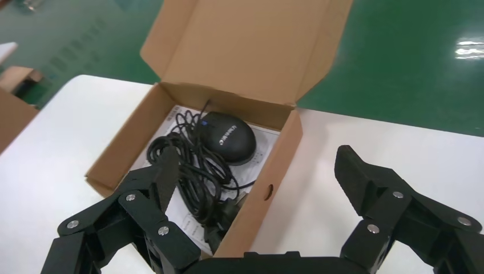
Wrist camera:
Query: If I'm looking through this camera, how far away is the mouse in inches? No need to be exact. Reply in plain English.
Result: By my estimate, the mouse is 11 inches from the camera.
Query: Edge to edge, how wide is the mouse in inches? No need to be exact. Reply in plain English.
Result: In reality, the mouse is 2 inches wide.
